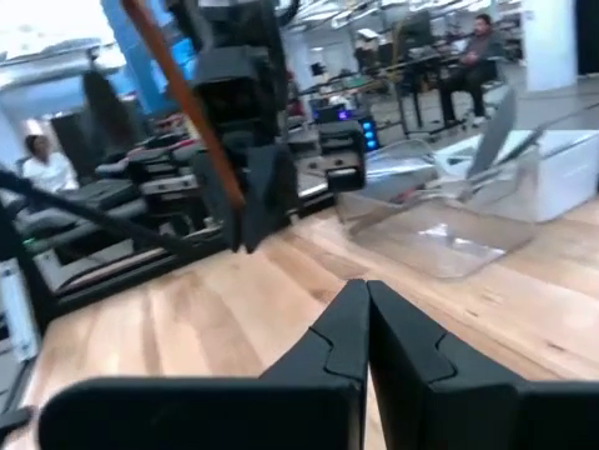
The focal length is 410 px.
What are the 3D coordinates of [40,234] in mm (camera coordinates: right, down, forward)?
(-537, 20, 881)

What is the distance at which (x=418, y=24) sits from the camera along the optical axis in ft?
16.358

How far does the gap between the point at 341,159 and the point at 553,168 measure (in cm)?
30.4

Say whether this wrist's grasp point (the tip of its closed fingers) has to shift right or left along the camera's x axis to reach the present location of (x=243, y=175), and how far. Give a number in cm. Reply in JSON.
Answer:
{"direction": "left", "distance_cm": 6.0}

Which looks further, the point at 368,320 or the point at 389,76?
the point at 389,76

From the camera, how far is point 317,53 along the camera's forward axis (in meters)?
5.198

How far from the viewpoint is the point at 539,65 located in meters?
5.128

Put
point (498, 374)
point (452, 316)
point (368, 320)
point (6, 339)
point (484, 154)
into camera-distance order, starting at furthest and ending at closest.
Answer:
point (6, 339)
point (484, 154)
point (452, 316)
point (368, 320)
point (498, 374)

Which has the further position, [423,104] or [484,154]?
[423,104]

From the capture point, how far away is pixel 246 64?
28.6cm

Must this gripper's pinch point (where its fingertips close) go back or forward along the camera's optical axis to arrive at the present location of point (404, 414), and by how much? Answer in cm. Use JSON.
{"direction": "back", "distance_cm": 4.0}

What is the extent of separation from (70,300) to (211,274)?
22.6 cm

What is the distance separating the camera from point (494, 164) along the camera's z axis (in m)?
0.425

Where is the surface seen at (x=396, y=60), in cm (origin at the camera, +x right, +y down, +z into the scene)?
(124.6, -210.1, 512.2)

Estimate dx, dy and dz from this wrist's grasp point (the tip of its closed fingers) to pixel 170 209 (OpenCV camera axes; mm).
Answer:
(-126, -32, 240)

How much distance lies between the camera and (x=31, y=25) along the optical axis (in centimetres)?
402.5

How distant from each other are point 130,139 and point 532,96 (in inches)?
218.28

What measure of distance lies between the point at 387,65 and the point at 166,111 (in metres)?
4.402

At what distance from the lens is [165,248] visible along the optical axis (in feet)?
2.280

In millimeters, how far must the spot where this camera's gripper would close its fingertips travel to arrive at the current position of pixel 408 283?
354

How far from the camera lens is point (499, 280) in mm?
395

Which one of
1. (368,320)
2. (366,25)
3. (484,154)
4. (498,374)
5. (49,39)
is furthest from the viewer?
(366,25)

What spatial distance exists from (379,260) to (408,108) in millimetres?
5355

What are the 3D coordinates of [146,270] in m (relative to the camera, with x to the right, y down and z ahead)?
(-0.251, 0.076, 0.690)

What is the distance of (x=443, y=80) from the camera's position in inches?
199.96

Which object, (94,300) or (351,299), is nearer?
(351,299)

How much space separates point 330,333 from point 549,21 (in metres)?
6.364
